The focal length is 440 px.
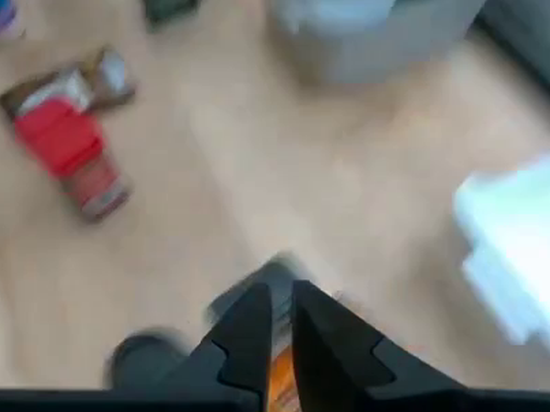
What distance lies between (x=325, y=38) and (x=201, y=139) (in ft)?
0.443

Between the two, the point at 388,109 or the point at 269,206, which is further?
the point at 388,109

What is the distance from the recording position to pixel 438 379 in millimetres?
62

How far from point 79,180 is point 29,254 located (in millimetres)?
92

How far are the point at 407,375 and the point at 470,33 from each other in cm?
48.4

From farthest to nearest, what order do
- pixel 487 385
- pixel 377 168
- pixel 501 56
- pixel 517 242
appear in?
pixel 501 56 > pixel 377 168 > pixel 517 242 > pixel 487 385

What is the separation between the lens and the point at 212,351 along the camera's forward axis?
0.218ft

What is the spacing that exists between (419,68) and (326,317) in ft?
1.357

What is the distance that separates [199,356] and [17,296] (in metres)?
0.324

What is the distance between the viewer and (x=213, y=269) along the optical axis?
340 mm

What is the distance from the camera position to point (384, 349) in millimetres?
70

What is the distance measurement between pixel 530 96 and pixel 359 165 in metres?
0.179

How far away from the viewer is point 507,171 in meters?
0.390

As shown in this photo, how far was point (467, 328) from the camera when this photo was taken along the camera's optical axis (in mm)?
325

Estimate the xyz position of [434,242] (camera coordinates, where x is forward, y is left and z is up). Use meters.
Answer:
(0.356, -0.124, -0.029)

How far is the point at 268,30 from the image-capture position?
1.521ft

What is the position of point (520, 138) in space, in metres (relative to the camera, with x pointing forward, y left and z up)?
(0.407, -0.214, 0.059)

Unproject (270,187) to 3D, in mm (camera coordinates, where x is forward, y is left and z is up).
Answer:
(376, 4, 15)

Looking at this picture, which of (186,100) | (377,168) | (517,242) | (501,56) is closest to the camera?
(517,242)

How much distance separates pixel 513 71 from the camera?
444 millimetres

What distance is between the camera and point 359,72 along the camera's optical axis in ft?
1.380

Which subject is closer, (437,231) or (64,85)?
(437,231)

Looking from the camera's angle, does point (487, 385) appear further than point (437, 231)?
No
